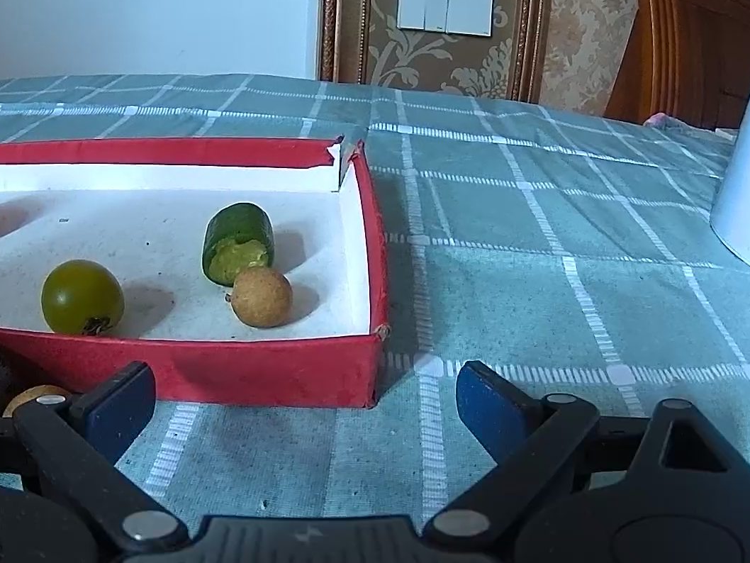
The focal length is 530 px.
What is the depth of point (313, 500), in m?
0.152
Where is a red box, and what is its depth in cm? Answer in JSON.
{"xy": [136, 203], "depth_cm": 32.0}
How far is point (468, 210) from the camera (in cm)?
33.7
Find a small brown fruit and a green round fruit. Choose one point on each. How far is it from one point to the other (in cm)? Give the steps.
Small brown fruit: at (262, 293), depth: about 21.3 cm
Green round fruit: at (81, 296), depth: about 19.4 cm
Gap across the image: about 7.0 cm
Depth gap = 21.3 - 19.4 = 1.9 cm
Straight-line distance = sqrt(gap across the image^2 + depth gap^2) = sqrt(7.0^2 + 1.9^2) = 7.3 cm
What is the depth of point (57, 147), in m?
0.329
